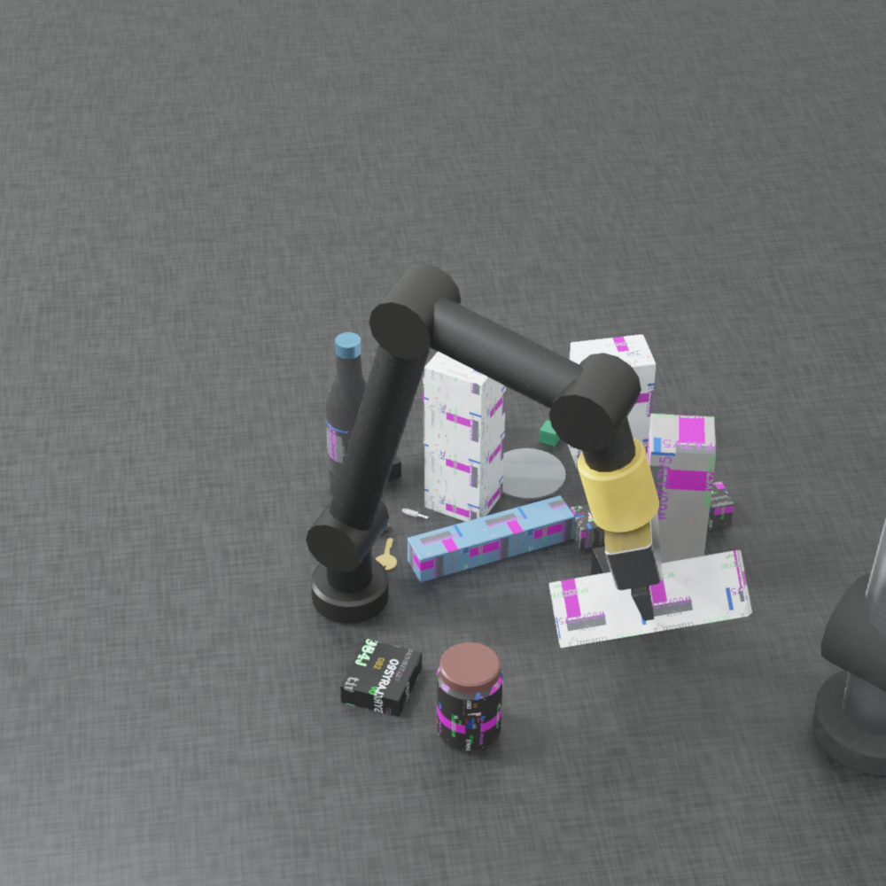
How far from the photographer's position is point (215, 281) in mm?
2884

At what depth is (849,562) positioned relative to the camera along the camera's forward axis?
2444 mm

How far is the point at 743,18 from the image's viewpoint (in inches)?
137.18

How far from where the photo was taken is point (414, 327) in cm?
204.0

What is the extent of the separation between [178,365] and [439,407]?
487 millimetres

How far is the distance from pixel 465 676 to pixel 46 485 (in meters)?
0.68

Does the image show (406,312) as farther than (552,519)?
No

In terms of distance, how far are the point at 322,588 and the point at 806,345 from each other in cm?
82.1

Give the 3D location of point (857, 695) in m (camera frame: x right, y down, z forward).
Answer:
(0.443, 0.270, 2.171)

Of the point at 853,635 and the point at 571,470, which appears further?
the point at 571,470

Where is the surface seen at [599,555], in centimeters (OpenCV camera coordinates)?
(18.3, 13.2, 238.1)

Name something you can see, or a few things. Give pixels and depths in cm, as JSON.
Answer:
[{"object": "key", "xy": [387, 558], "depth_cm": 244.0}, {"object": "jar", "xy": [469, 696], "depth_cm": 215.4}]

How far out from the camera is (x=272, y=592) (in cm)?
240.1

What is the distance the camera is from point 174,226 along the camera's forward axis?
9.810 ft

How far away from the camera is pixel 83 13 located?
3.49 m

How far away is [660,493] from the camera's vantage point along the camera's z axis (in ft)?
7.61

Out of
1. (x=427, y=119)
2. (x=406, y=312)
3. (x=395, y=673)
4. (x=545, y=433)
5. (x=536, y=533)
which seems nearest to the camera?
(x=406, y=312)

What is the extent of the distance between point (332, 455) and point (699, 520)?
1.511 ft
